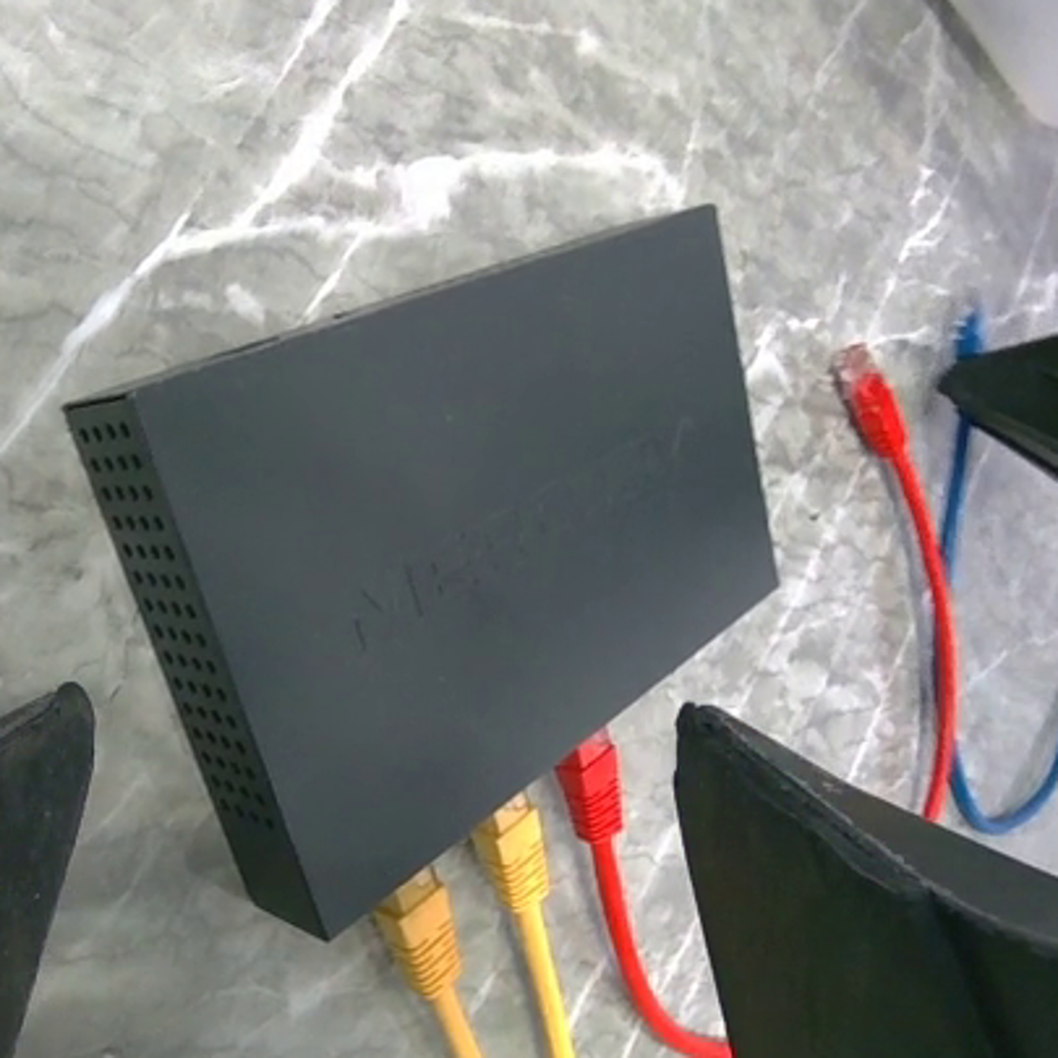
Prompt: Tell me how wide the matte black box is. Reply in plain English.
Response: Close to 3.9 inches.

